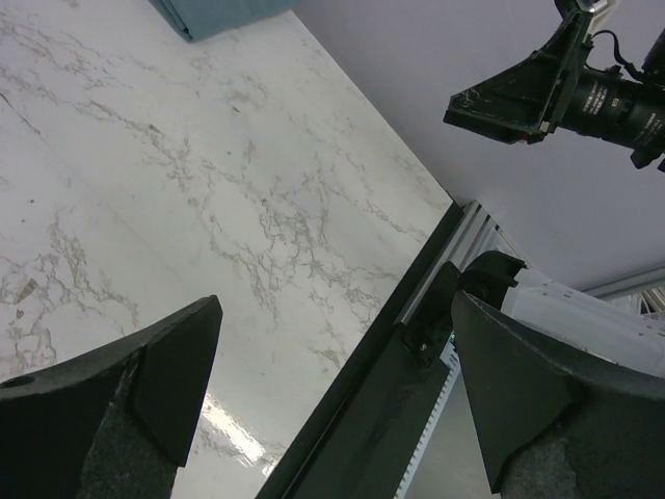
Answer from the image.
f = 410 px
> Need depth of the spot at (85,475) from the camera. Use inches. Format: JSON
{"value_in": 2.8}
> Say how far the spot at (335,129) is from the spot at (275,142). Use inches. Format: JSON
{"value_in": 5.2}
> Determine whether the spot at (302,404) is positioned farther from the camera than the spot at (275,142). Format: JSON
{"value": false}
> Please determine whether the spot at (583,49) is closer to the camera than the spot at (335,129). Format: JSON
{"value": true}
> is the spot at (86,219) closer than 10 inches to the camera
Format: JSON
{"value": false}
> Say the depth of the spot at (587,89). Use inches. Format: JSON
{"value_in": 14.7}
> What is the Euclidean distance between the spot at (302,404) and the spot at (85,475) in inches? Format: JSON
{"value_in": 17.0}
